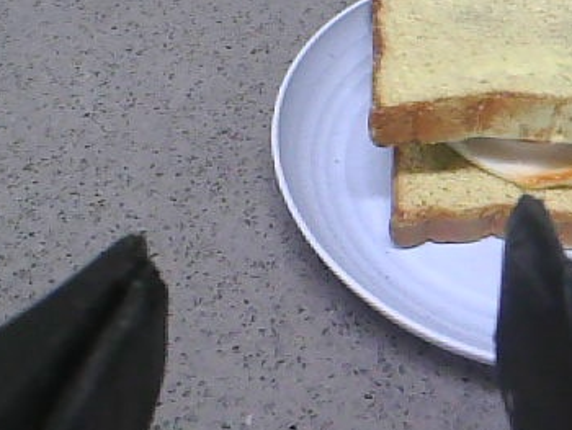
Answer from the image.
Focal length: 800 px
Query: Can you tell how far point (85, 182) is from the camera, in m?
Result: The depth is 0.373 m.
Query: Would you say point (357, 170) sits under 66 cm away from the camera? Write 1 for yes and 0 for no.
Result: 1
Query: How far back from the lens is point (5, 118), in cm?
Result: That's 40.0 cm.
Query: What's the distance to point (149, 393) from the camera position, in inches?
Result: 4.4 in.
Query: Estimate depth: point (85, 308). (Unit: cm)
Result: Depth: 9.5 cm.
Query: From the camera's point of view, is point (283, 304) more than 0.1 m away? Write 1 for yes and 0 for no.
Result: 1
